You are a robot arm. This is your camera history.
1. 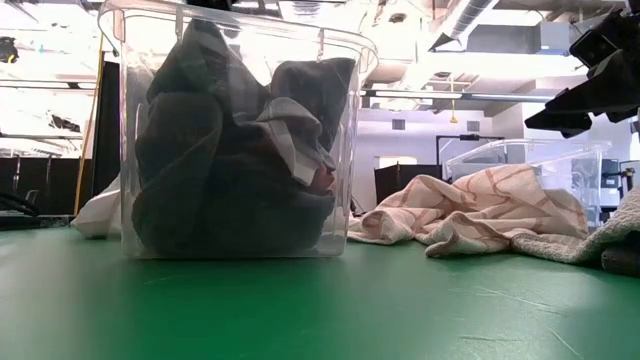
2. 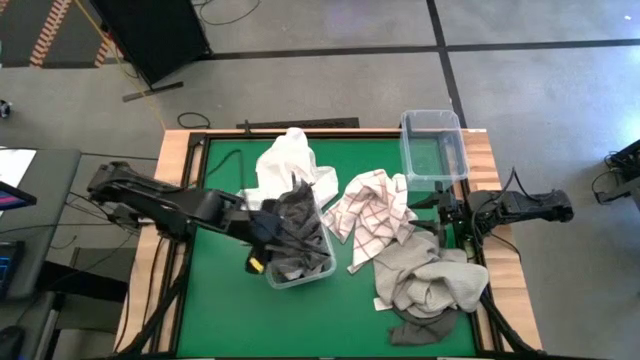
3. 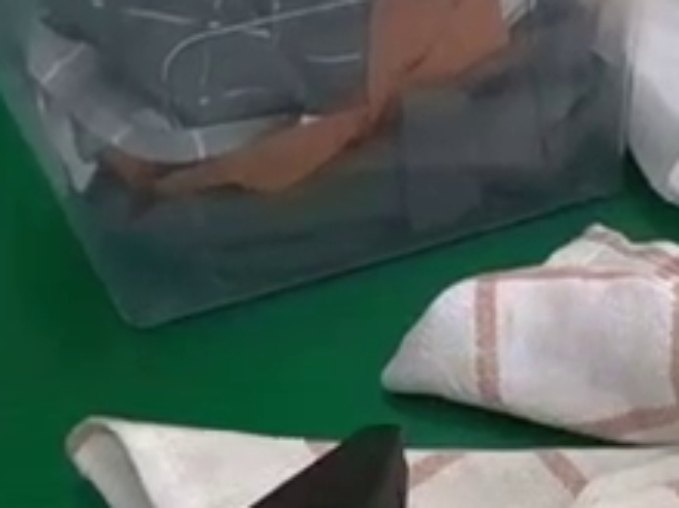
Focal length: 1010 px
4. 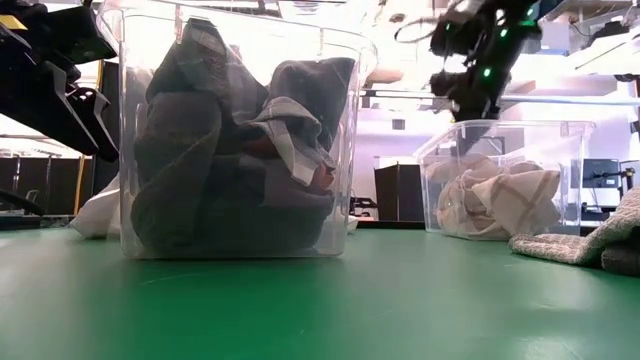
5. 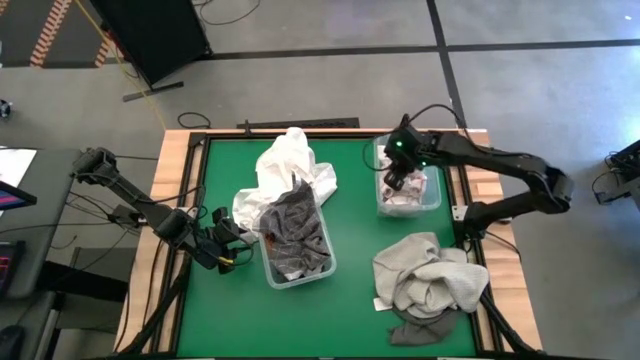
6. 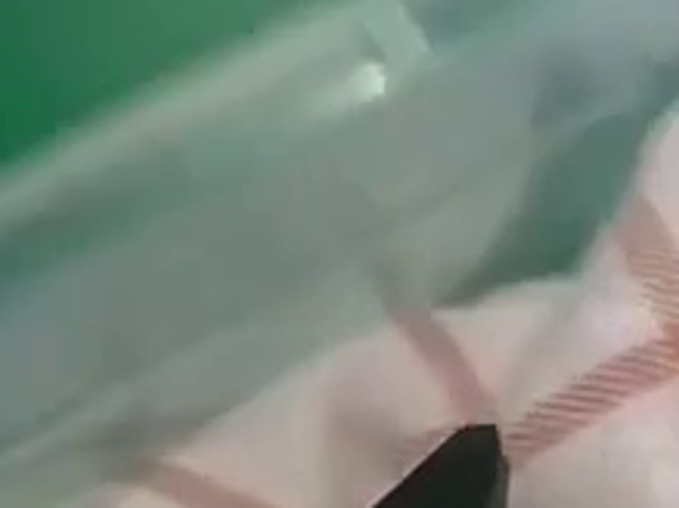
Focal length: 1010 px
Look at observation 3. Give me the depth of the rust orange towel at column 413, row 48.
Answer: About 35.1 centimetres from the camera.
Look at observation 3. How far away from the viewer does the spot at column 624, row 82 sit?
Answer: Its depth is about 38.4 centimetres.
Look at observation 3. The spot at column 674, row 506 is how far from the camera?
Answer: The spot at column 674, row 506 sits about 23.9 centimetres away.
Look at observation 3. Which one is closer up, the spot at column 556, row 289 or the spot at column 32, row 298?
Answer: Closer: the spot at column 556, row 289
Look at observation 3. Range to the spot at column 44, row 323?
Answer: The depth is 41.4 centimetres.
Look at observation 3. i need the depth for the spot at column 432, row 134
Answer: 37.2 centimetres from the camera.
